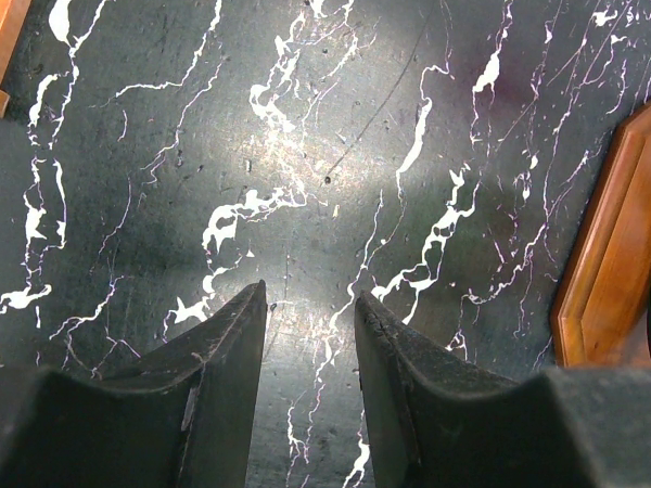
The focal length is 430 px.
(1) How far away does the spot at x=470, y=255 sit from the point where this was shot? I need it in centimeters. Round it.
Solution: Around 29 centimeters.
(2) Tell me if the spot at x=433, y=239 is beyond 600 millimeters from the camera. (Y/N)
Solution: N
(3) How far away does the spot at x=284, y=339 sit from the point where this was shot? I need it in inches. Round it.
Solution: 10 inches, roughly.
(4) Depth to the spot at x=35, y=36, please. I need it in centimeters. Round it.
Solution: Its depth is about 19 centimeters.
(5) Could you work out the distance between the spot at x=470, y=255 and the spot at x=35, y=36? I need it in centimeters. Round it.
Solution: roughly 27 centimeters
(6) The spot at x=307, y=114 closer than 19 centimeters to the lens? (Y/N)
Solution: N
